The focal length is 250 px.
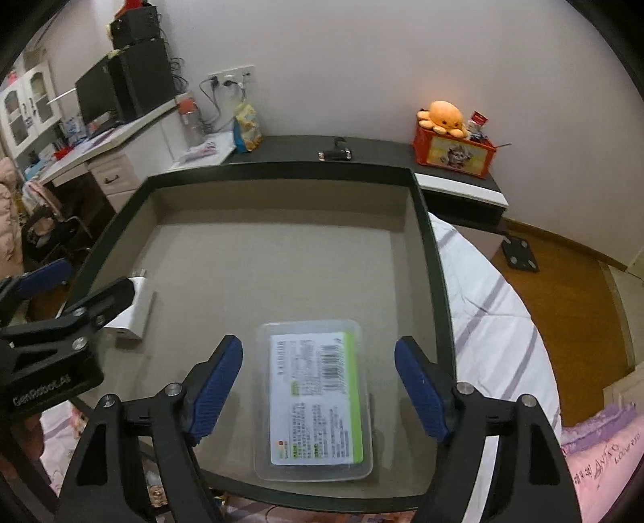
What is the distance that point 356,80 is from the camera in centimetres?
79.5

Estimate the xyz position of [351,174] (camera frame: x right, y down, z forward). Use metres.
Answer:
(0.030, -0.088, 0.201)

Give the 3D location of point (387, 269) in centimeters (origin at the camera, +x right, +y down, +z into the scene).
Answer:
(5.6, -0.5, 19.2)

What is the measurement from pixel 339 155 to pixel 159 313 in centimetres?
86.0

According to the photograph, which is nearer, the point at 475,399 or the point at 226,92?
the point at 475,399

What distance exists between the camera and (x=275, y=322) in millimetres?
170

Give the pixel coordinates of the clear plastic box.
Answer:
(316, 402)

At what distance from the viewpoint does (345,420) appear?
0.104 meters

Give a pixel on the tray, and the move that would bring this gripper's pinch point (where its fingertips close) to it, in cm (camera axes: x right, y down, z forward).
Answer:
(428,250), offset (6.9, -5.3, 1.4)

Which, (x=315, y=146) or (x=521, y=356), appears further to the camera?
(x=315, y=146)

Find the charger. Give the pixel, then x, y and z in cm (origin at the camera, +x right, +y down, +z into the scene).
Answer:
(134,314), at (-14.5, 3.1, 15.7)

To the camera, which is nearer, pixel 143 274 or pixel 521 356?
pixel 521 356

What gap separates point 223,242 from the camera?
0.716 feet

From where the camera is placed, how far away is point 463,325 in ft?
0.527

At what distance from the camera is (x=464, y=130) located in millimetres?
723

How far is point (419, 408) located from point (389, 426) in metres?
0.058

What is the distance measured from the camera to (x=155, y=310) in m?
0.179

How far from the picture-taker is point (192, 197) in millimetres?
233

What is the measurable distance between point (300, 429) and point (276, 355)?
41 millimetres

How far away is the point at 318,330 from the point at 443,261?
13.4cm
